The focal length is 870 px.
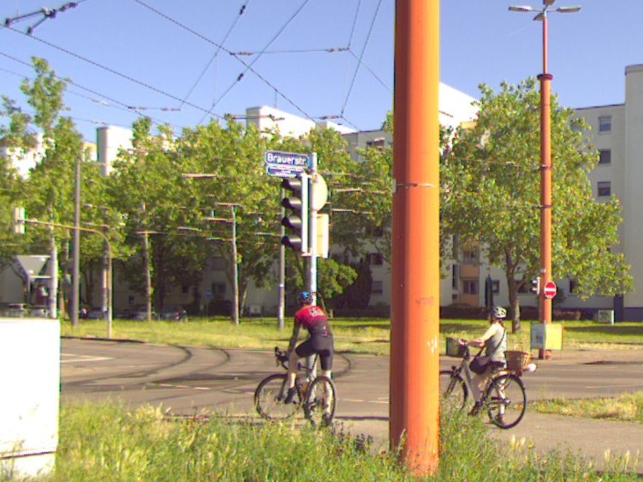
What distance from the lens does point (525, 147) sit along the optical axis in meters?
53.2

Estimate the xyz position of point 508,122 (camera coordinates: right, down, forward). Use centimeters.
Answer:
(1248, -752, 5660)

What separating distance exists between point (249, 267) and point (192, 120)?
1914 cm

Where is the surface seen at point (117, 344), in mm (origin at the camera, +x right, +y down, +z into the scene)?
(-7782, 3942, 35375)

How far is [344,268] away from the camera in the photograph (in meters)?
75.9

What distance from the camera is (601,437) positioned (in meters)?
9.66

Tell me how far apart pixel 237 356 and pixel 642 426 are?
20012 mm

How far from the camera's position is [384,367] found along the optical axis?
761 centimetres

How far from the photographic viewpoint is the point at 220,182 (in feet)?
188

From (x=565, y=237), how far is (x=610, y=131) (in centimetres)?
2239

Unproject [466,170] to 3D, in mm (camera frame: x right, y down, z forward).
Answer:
(9212, -4278, 54190)

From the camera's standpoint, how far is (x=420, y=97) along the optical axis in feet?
25.3

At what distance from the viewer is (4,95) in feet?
159

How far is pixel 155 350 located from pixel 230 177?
26536 millimetres

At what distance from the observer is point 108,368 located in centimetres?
2437

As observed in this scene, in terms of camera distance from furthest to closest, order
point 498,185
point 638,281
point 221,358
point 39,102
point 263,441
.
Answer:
point 638,281
point 498,185
point 39,102
point 221,358
point 263,441

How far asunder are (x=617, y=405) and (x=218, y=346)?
24554 millimetres

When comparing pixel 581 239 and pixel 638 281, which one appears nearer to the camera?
pixel 581 239

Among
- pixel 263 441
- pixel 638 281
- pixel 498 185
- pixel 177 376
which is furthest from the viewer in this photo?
pixel 638 281

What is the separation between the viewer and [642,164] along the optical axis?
67.8m

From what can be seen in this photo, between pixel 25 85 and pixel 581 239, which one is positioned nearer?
pixel 25 85

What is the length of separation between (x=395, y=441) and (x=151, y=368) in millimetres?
17526

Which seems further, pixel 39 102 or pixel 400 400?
pixel 39 102
